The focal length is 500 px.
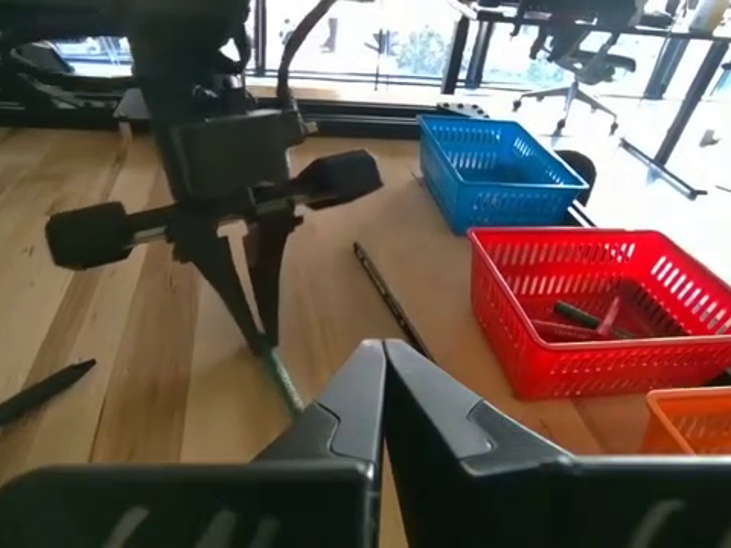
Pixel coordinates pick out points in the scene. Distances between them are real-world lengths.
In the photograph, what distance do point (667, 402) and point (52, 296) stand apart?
0.35 meters

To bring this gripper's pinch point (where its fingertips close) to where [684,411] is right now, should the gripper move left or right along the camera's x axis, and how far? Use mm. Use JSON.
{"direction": "right", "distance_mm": 143}

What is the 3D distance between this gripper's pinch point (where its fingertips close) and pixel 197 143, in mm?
174

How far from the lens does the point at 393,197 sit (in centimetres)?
46.9

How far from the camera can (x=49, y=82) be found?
51.0 centimetres

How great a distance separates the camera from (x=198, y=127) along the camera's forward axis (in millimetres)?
235

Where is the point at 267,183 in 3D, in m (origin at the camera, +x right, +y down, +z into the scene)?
(-0.054, -0.050, 0.268)

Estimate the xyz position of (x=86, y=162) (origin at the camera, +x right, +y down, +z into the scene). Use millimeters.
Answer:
(-263, -105, 448)

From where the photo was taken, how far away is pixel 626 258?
364 mm

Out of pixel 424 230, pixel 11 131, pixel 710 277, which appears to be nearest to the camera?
pixel 710 277

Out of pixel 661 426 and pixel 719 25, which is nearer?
pixel 661 426

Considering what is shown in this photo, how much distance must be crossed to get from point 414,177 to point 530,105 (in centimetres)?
314.5

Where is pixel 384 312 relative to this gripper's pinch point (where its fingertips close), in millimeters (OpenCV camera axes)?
(8, 8, 227)

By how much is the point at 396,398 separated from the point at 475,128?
1.547 feet

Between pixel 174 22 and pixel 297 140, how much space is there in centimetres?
8.0

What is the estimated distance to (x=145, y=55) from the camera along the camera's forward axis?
0.23 metres

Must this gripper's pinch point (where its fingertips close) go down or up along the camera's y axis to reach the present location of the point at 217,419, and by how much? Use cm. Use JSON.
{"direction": "down", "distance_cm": 5.7}

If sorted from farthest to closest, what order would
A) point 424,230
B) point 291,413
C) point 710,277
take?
point 424,230 > point 710,277 > point 291,413

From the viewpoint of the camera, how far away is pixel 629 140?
310.0 cm

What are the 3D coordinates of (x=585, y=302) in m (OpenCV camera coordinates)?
(0.158, 0.020, 0.365)

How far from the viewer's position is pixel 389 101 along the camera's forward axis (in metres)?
0.63

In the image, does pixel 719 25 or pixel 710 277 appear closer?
pixel 710 277

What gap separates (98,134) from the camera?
0.50 meters

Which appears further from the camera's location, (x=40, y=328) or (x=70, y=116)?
(x=70, y=116)

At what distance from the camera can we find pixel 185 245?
0.26 meters

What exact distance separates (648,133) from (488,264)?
3.42 meters

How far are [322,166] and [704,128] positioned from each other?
3732 millimetres
